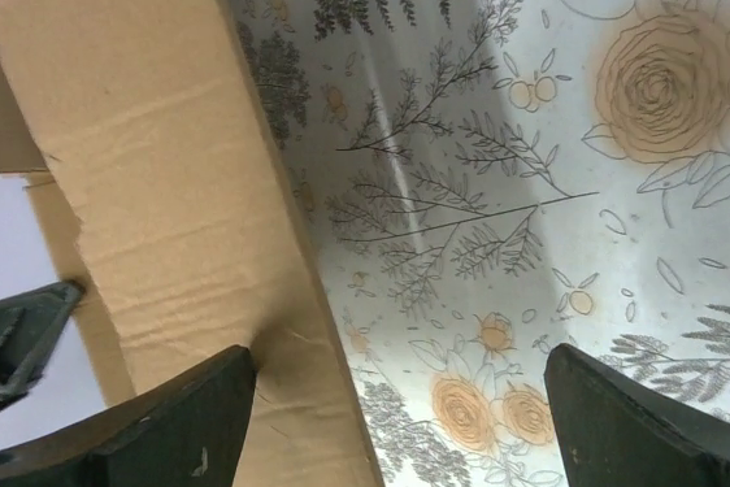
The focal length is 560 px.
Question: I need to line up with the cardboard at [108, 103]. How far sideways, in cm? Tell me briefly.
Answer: Best guess: 7.3 centimeters left.

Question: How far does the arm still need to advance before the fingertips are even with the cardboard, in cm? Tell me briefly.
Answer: Around 4.2 centimeters forward.

